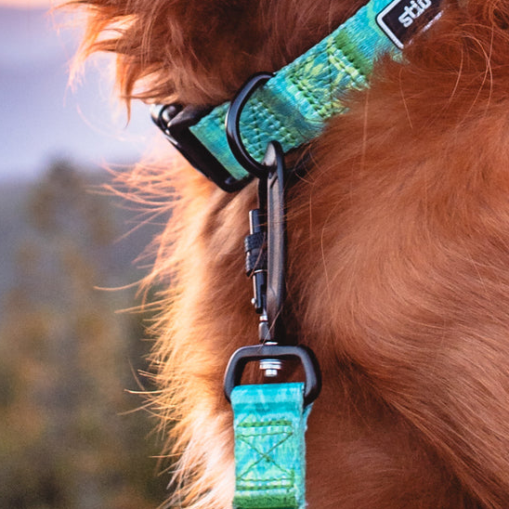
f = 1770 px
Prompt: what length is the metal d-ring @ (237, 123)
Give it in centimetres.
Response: about 3.4 cm

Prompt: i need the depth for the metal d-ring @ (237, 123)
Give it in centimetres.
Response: about 64.0 cm

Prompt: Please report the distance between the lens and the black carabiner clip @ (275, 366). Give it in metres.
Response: about 0.611 m

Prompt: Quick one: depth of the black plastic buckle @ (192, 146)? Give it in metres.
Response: about 0.675 m

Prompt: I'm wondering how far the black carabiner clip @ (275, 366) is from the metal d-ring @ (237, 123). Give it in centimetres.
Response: about 9.2 cm

